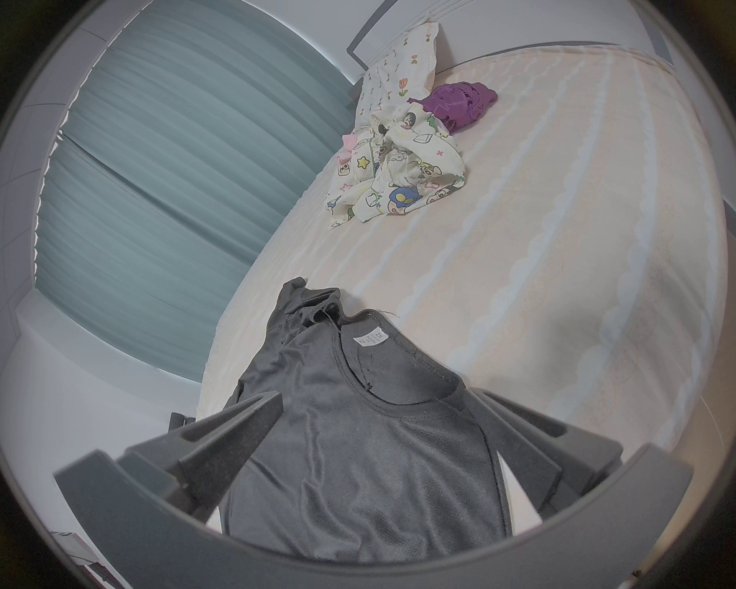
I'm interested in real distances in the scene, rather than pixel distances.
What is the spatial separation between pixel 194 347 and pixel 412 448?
2412mm

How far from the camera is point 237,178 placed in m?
1.14

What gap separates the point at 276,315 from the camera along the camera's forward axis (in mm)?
381

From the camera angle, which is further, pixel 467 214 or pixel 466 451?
pixel 467 214

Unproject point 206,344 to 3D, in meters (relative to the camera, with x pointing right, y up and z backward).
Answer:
(-1.678, -0.512, -1.678)

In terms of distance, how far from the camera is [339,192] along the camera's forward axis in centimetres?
37.1

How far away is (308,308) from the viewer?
0.985 ft

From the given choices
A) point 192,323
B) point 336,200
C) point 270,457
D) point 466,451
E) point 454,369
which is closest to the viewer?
point 466,451

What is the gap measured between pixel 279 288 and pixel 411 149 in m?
0.44

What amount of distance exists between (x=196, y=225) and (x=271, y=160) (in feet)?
2.44

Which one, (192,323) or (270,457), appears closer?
(270,457)

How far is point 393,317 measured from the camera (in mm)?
204

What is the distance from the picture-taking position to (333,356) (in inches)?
9.10

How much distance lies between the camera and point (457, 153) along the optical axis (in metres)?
0.20

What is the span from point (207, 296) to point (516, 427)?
2051mm

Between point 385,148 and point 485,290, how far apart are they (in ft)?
0.93

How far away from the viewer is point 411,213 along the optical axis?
26.2 centimetres

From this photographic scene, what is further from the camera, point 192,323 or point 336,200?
point 192,323

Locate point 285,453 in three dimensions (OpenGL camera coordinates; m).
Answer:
(-0.108, -0.208, -0.206)

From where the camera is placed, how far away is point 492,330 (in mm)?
130

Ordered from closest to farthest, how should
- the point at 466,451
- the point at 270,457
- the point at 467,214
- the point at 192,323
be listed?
the point at 466,451, the point at 467,214, the point at 270,457, the point at 192,323

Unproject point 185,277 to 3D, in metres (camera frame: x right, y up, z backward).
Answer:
(-1.531, 0.148, -1.299)

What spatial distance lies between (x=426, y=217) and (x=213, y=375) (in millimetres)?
1007
